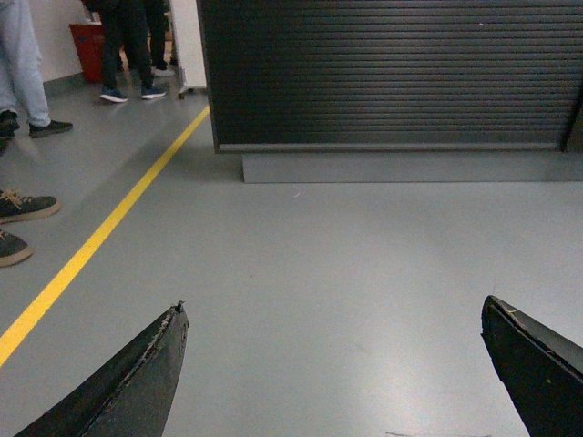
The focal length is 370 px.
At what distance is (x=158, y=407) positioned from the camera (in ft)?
0.276

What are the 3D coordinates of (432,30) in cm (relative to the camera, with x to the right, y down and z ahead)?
(45.5, -67.5, 124.6)

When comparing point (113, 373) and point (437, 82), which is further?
point (437, 82)

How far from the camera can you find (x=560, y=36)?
1.267 m

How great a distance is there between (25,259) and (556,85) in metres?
1.915

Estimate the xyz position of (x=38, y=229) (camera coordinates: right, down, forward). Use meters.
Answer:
(-0.904, 0.009, 1.271)

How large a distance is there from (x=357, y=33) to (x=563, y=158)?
1054 mm

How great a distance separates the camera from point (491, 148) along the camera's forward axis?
58.06 inches

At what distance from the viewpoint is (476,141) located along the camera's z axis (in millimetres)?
1456

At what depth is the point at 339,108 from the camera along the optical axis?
1382 mm

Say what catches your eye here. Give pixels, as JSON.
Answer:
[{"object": "red bin", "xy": [87, 50]}]

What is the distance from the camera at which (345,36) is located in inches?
49.27

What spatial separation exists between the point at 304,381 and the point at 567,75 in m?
1.427

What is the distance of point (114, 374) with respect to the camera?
0.242 feet

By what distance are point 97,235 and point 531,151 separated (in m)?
1.688

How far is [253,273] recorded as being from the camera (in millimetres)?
1085

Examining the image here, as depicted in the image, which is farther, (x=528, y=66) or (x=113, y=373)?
(x=528, y=66)
